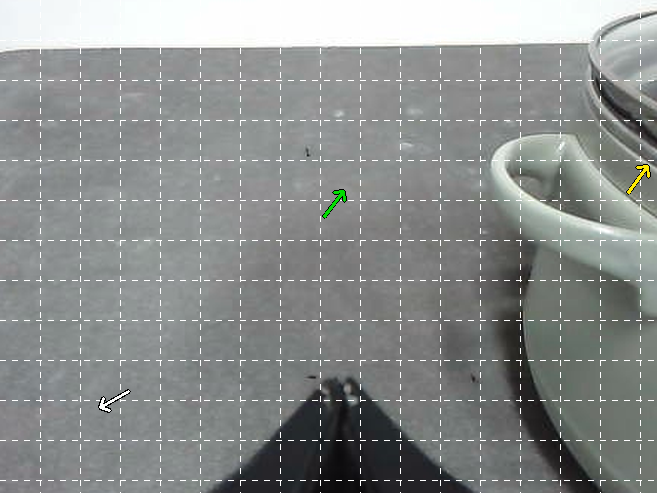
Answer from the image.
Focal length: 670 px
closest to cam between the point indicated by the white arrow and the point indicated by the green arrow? The point indicated by the white arrow
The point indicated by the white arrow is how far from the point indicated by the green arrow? ~229 mm
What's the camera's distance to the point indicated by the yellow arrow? ~190 mm
